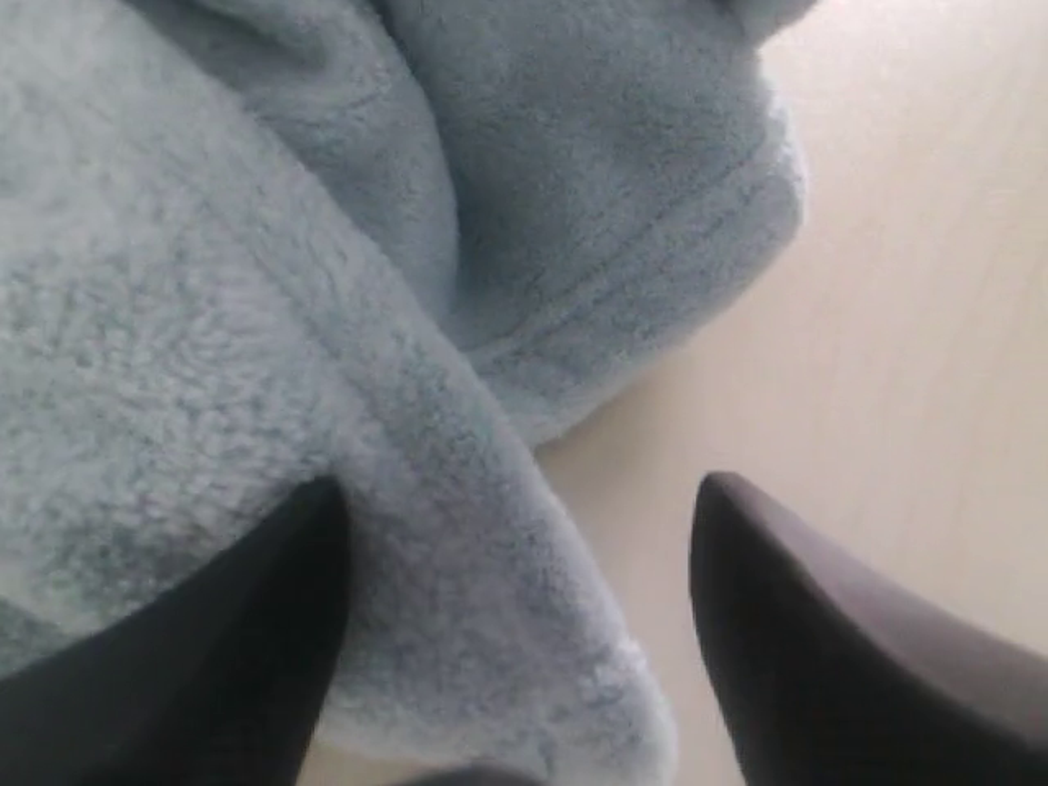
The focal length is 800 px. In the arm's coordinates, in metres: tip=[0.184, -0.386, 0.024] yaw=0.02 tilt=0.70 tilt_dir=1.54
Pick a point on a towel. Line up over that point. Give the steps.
Towel: at (231, 295)
Going straight down, the gripper lands at: (532, 571)
Gap right in the image ≈ -0.041 m
Gap up in the image ≈ 0.033 m
Image right, in the arm's axes = (cos(yaw), sin(yaw)) = (cos(0.02), sin(0.02)) = (1.000, 0.020)
Image up, in the arm's axes = (-sin(yaw), cos(yaw)) = (-0.020, 1.000)
Move = gap right · image right + gap up · image up = -0.041 · (1.000, 0.020) + 0.033 · (-0.020, 1.000) = (-0.042, 0.032) m
Goal = tip + move = (0.184, -0.386) + (-0.042, 0.032) = (0.142, -0.354) m
Distance to move = √((-0.042)² + 0.032²) = 0.053 m
Lined up to begin with (within 0.02 m)? 0.053 ≥ 0.02, so no
